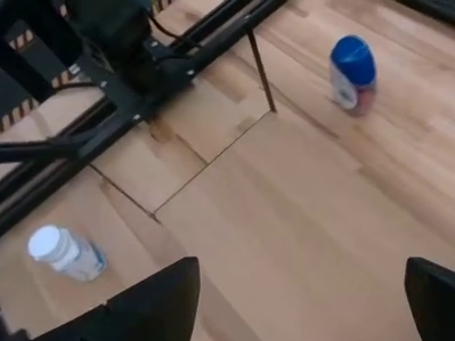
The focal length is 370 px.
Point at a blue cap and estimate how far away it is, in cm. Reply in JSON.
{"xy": [351, 57], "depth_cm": 42.6}
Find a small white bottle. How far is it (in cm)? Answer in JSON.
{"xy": [73, 256], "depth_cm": 42.5}
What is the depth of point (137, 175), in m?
0.533
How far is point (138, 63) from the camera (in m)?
0.519
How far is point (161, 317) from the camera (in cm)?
7.8
